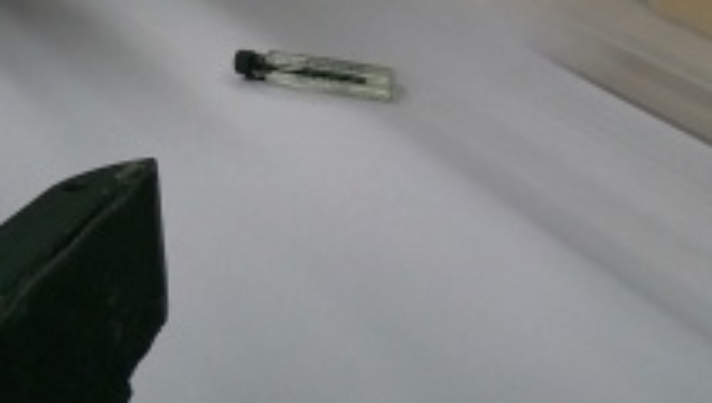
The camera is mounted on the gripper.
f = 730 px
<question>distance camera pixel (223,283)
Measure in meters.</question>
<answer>0.186m.</answer>
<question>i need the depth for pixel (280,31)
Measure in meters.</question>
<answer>0.261m.</answer>
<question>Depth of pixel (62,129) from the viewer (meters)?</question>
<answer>0.229m.</answer>
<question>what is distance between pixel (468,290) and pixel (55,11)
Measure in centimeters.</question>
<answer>19.3cm.</answer>
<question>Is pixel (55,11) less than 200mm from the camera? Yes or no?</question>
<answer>No.</answer>
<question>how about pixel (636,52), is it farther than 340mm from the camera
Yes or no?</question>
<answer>No.</answer>
